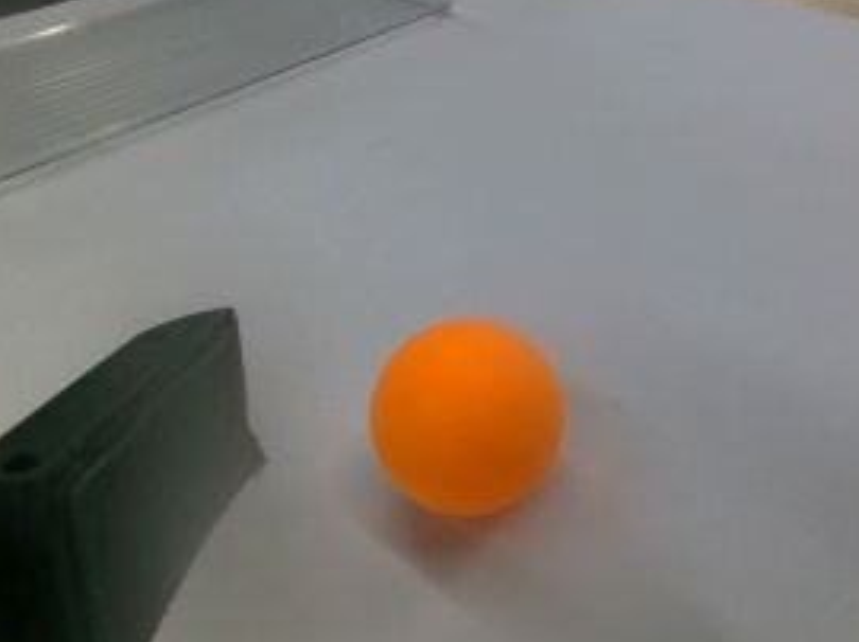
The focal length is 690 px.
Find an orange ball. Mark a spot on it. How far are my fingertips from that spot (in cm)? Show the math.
Where the fingertips would meet: pixel (559, 328), depth ≈ 11.2 cm
Orange ball: pixel (466, 405), depth ≈ 12.8 cm
Ahead = object depth − fingertip depth = 12.8 − 11.2 = 1.6 cm
Right of the fingertips ≈ -1.6 cm
Down from the fingertips ≈ 1.5 cm
Total distance = √(ahead² + right² + down²) = √(1.6² + (-1.6)² + 1.5²) = 2.7 cm
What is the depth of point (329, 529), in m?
0.15
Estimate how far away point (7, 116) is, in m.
0.26
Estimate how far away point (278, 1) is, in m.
0.31
